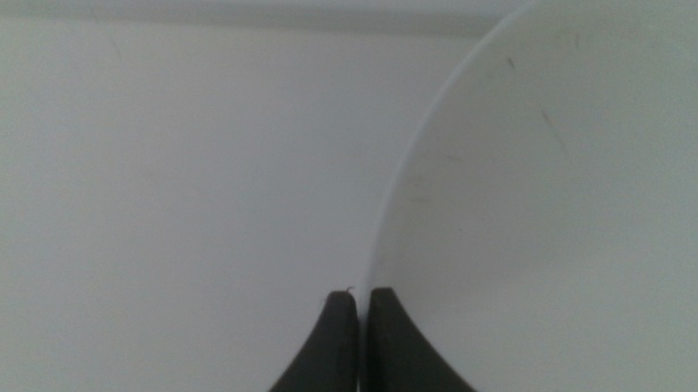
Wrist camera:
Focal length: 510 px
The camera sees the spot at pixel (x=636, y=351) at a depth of 15.5 centimeters.
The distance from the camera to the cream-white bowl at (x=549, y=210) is 14.8 centimeters.
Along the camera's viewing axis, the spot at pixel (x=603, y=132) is 14.9 centimeters out.
